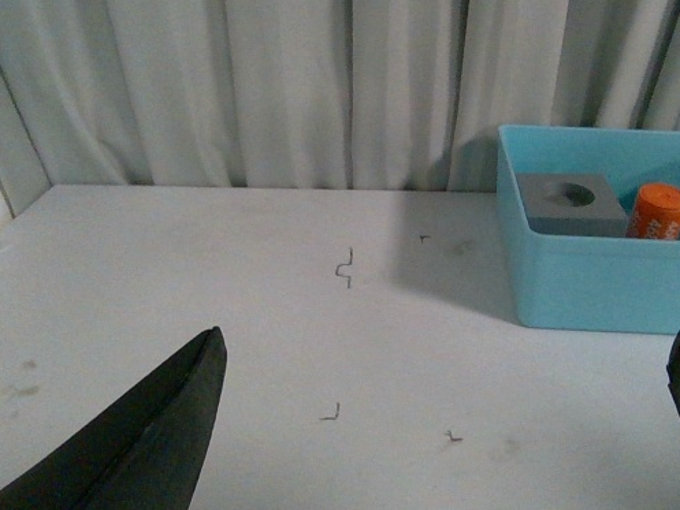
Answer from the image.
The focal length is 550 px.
required lateral move for the box at (583, 283)	right
fingertip approach distance the box at (583, 283)	28.4 centimeters
